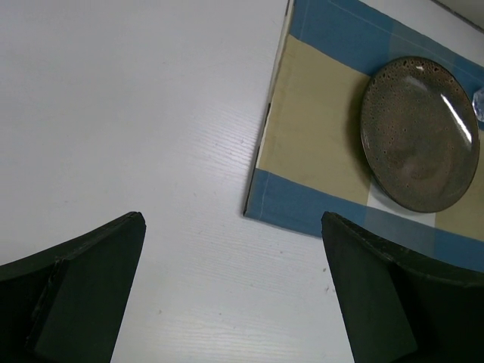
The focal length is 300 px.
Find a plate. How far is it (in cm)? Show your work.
Position in the image: (419, 128)
Endpoints: (395, 60), (444, 208)
Span in the image = √((444 - 395)² + (208 - 60)²) = 156 px
Actual span ≈ 23.9 cm
Depth = focal length × actual span / span in the image = 300 × 23.9 / 156 = 46.0 cm
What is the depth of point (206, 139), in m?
0.363
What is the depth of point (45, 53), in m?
0.314
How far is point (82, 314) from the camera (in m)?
0.094
